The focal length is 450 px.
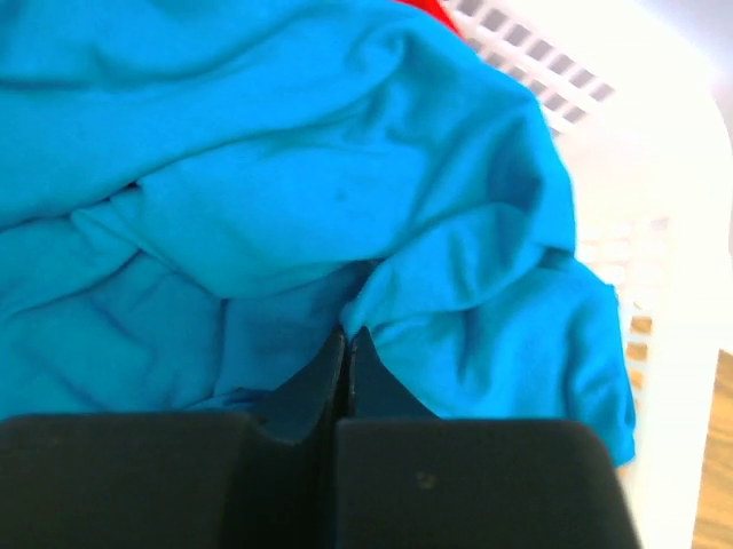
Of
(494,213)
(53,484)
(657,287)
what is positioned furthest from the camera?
(657,287)

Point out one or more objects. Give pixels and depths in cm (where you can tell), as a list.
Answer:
- basket wall [676, 172]: 16.7 cm
- teal-blue t-shirt [344, 172]: 13.4 cm
- red t-shirt [430, 9]

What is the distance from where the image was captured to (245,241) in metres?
0.126

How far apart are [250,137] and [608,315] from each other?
0.129 m

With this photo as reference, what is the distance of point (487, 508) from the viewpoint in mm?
29

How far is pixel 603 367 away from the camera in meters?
0.152

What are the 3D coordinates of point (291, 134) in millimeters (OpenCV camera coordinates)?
(-23, -42, 130)

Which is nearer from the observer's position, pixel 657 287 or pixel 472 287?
pixel 472 287

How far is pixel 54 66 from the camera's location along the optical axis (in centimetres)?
11.7

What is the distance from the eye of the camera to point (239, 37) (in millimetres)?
124

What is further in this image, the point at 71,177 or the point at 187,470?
the point at 71,177

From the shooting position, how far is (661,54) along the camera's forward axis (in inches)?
5.99

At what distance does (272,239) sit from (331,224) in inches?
0.70

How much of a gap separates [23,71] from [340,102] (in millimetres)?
82

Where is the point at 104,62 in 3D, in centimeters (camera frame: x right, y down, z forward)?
(-7.1, -5.8, 11.9)

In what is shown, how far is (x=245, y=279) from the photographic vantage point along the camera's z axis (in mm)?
132

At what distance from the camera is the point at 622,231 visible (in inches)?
7.03

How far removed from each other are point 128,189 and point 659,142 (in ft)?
0.606
